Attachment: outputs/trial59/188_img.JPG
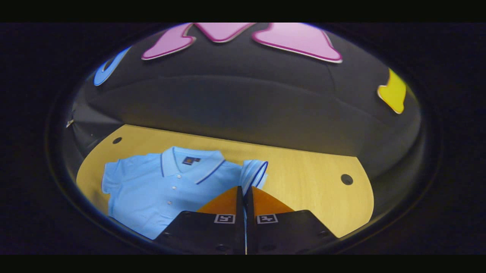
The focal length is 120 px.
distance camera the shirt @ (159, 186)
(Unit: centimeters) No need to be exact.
Estimated at 21 centimeters.

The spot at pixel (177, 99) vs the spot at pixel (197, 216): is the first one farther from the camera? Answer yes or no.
yes

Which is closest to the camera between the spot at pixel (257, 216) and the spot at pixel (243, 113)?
Should be the spot at pixel (257, 216).

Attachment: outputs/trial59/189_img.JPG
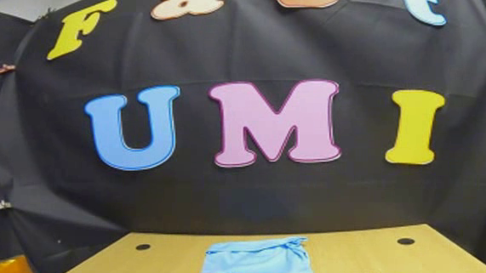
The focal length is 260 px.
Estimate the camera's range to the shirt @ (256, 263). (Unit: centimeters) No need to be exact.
Estimated at 65 centimeters.

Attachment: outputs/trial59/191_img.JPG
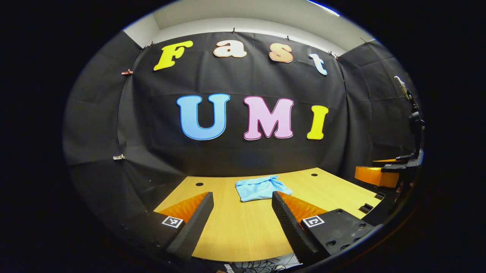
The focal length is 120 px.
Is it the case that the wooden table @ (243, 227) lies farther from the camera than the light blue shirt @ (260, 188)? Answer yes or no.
no

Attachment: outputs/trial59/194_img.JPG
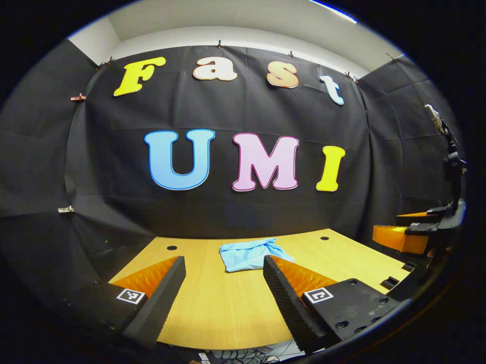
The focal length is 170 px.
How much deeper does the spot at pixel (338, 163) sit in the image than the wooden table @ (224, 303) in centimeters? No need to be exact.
Close to 53 centimeters.

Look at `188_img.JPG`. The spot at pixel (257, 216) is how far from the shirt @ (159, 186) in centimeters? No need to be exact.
Roughly 27 centimeters.

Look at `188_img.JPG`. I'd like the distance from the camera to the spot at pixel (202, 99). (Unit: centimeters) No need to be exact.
Its depth is about 23 centimeters.

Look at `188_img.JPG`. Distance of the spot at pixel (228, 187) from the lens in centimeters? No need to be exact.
The spot at pixel (228, 187) sits about 24 centimeters away.

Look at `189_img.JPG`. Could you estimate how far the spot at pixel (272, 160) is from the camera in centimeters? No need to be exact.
That's 77 centimeters.

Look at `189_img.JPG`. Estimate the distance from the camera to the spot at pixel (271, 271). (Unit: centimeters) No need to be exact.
The depth is 59 centimeters.

